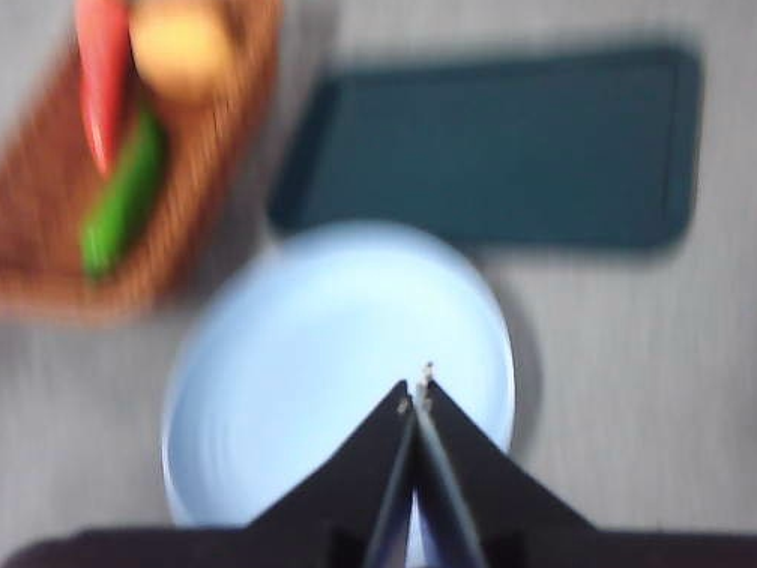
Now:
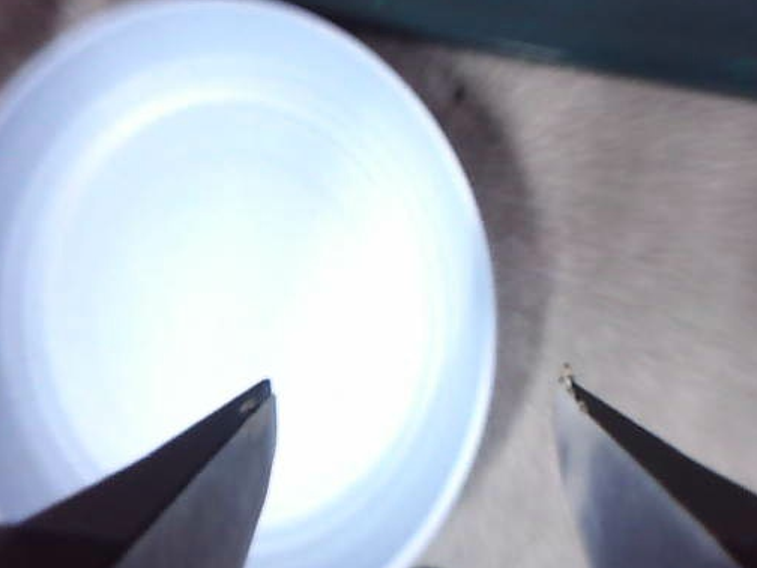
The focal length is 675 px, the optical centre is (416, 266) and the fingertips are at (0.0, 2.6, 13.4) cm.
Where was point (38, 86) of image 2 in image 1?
[248, 295]
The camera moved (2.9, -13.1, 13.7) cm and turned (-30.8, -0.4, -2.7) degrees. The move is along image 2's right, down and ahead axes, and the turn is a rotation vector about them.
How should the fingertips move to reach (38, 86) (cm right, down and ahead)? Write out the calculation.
Same point in image 1: (248, 295)
Lens distortion: small
Corrected for the turn = (248, 295) rotated by (30.8, 0.4, 2.7) degrees = (238, -107)
Parallax in x = 238 - 38 = 200 px
Pixels from centre = 238 - 416 = -178 px
Depth = (focal length * move right - pixels from centre * move ahead) / parallax = (675 * 2.9 - (-178) * 13.7) / 200 = (1957.5 - (-2438.6)) / 200 = 4396.1 / 200 = 22.0 cm
Right of the camera = (x - centre x) * depth / focal length = (38 - 416) * 22.0 / 675 = -12.3 cm
Down from the camera = (y - centre y) * depth / focal length = (86 - 266) * 22.0 / 675 = -5.9 cm
Offset = (right, down, depth) - fingertips = (-12.3, -5.9, 22.0) - (0.0, 2.6, 13.4) = (-12.3, -8.5, 8.6) cm
Between the fingers? no
